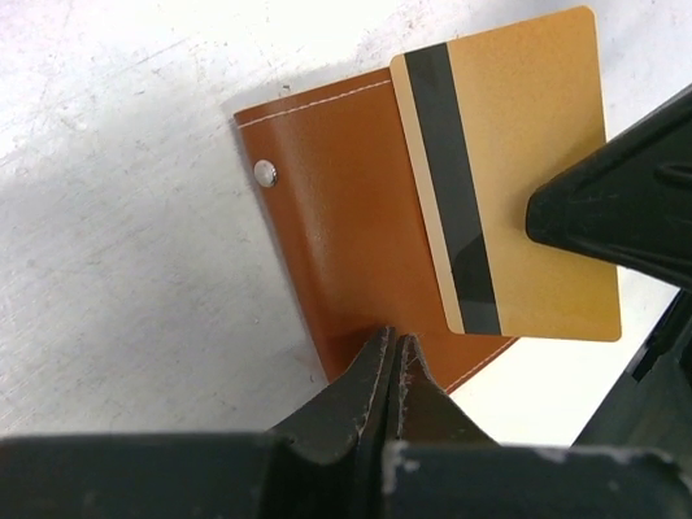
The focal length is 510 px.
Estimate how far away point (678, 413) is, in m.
0.300
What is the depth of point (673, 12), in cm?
25.4
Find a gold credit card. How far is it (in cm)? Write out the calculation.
Location: (500, 105)
Opposite edges: (491, 31), (523, 335)
Size in pixels = sqrt((523 - 491)^2 + (335 - 31)^2) = 306 px
Real size ≈ 8.2 cm
Depth = focal length * real size / size in pixels = 510 * 8.2 / 306 = 13.7 cm
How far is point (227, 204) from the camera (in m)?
0.132
